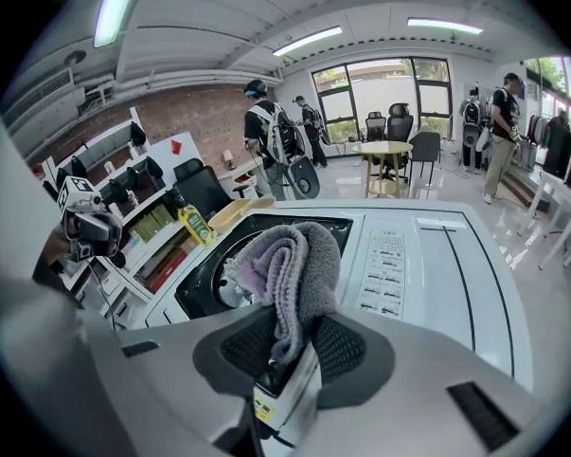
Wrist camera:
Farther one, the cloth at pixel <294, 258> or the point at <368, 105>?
point at <368, 105>

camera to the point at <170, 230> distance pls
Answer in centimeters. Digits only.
147.0

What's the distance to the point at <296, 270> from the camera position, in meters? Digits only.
0.087

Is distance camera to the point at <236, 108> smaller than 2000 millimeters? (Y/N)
N

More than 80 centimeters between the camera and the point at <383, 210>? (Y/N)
N

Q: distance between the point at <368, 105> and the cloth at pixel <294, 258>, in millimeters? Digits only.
4872

